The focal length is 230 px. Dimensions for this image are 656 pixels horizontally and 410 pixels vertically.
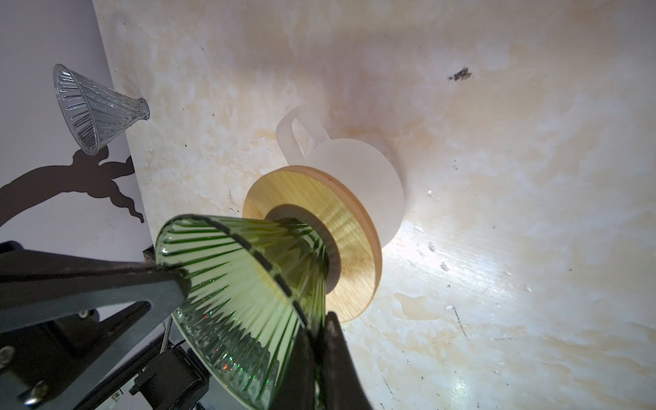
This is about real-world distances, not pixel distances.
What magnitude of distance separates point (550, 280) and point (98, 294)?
26.8 centimetres

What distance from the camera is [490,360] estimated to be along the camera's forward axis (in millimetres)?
203

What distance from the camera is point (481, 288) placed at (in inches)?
7.41

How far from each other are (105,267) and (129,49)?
382mm

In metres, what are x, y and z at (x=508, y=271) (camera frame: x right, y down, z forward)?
(0.144, 0.055, 0.175)

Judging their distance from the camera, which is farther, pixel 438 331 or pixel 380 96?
pixel 438 331

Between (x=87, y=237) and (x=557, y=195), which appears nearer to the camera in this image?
(x=557, y=195)

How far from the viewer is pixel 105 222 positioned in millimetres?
510

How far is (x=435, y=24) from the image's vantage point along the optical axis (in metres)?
0.153

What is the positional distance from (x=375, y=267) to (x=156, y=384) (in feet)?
1.370

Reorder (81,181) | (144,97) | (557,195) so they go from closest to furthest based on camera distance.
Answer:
(557,195), (144,97), (81,181)

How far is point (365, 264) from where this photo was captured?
0.119 metres

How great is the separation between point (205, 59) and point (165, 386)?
0.433 meters

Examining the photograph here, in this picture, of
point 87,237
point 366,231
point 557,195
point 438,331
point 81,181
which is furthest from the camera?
point 87,237

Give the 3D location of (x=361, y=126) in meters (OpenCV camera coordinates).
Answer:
(0.037, -0.055, 0.199)

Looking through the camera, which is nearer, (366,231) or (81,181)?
(366,231)

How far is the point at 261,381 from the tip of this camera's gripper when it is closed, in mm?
50

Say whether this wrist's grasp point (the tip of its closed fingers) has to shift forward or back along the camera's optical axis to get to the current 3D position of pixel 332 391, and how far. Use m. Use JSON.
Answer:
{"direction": "back", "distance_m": 0.036}

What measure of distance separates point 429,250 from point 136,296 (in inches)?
8.06

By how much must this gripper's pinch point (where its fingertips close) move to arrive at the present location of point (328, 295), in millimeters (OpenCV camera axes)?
(6, 3, 37)

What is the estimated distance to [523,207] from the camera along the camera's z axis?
15.8cm

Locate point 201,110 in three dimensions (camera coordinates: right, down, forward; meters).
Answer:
(-0.155, -0.103, 0.303)

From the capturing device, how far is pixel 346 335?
0.289 m

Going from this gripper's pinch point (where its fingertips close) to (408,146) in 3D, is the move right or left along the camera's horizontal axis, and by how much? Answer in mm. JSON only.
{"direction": "right", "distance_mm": 73}

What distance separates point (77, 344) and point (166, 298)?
50mm

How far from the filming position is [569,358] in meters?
0.171

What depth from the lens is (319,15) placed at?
0.622ft
